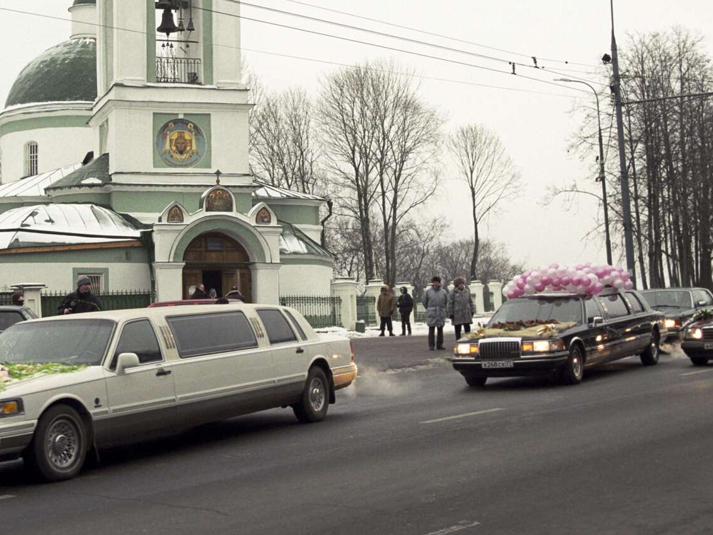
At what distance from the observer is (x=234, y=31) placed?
42941mm

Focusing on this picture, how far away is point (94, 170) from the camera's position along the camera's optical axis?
45281 millimetres

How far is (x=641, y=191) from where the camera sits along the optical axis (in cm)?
5437

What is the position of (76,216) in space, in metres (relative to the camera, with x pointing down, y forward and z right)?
(-2.06, 41.85, -11.33)

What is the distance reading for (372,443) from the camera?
11789mm

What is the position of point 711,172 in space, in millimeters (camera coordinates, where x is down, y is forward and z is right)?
(-4486, 50761, 16717)

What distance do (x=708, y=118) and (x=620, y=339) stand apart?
3431cm

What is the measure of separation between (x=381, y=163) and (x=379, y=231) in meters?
6.95

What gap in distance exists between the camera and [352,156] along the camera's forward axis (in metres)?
67.0

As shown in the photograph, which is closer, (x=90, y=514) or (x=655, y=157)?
(x=90, y=514)

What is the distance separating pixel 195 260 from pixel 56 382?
1233 inches

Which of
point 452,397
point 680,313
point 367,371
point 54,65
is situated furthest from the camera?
point 54,65

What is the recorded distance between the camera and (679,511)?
7916 millimetres

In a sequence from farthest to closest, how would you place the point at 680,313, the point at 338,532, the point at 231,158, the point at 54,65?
the point at 54,65 → the point at 231,158 → the point at 680,313 → the point at 338,532

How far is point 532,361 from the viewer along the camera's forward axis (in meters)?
17.7

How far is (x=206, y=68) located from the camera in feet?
141

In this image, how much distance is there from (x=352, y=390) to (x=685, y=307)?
13.3 meters

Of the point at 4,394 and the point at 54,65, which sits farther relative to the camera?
the point at 54,65

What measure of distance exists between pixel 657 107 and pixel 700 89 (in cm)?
200

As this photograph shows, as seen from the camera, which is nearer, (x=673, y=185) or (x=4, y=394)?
(x=4, y=394)

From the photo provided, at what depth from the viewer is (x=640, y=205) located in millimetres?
54398

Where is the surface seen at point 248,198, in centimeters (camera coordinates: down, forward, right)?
(-297, 4491, -467)

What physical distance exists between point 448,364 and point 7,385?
52.9 feet
